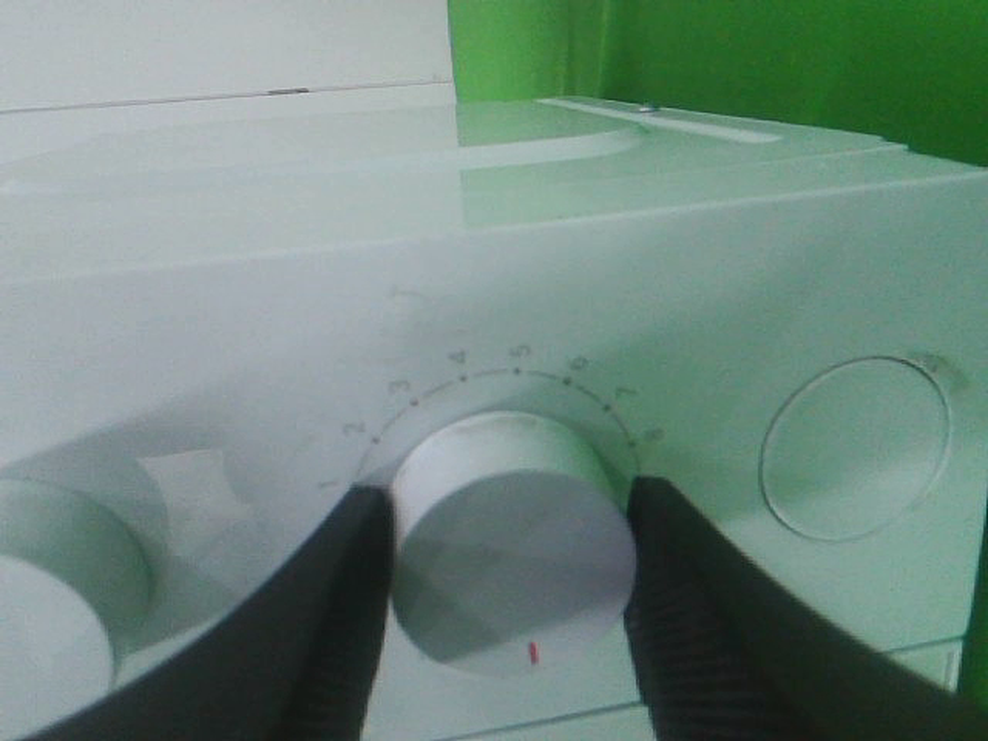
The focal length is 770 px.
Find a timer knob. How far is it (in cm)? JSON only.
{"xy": [502, 575], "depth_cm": 10.8}
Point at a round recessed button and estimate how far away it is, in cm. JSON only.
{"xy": [856, 450], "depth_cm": 13.2}
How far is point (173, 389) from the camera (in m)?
0.108
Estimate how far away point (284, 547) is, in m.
0.119
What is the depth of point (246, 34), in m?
0.640
